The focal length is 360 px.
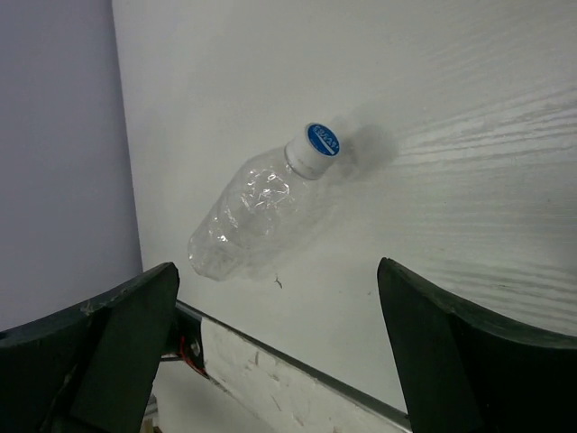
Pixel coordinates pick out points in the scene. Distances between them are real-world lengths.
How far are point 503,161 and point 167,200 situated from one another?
0.536 meters

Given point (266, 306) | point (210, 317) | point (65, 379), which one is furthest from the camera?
point (210, 317)

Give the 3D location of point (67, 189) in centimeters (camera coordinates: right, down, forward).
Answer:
(-47.9, -6.3, 75.9)

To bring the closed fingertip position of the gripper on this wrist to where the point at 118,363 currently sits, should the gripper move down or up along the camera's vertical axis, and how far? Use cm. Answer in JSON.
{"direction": "down", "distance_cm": 2.0}

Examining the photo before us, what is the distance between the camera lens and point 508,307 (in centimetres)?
17.3

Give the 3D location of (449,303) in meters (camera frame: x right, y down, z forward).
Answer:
(0.042, 0.022, 0.094)

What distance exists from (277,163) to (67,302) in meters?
0.735

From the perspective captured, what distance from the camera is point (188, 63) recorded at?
1.527ft

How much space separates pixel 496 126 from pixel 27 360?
192 mm

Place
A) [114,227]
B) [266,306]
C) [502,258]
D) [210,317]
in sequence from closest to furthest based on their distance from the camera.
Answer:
[502,258], [266,306], [210,317], [114,227]

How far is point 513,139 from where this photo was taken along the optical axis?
0.534 ft

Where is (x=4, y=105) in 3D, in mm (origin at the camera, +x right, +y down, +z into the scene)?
(-562, -223, 694)

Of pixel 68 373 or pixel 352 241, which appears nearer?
pixel 68 373

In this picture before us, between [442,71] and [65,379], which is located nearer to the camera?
[65,379]

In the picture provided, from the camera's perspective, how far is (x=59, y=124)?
74.7 cm

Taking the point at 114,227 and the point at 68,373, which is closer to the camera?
the point at 68,373

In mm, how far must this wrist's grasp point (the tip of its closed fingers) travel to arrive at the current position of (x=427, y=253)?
103

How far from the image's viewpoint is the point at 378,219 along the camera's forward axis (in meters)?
0.234

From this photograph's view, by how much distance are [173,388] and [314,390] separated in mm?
511

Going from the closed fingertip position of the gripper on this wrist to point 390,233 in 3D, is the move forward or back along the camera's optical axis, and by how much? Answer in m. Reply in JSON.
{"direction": "forward", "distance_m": 0.078}

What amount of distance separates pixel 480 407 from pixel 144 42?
2.350 feet

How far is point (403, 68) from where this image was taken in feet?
0.676

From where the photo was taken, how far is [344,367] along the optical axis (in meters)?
0.278

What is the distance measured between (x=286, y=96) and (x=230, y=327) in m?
0.298

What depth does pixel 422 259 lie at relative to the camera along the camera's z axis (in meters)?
0.210

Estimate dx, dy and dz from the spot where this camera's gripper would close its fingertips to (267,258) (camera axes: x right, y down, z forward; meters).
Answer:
(-0.018, 0.020, 0.206)

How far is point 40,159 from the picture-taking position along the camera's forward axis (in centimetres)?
72.9
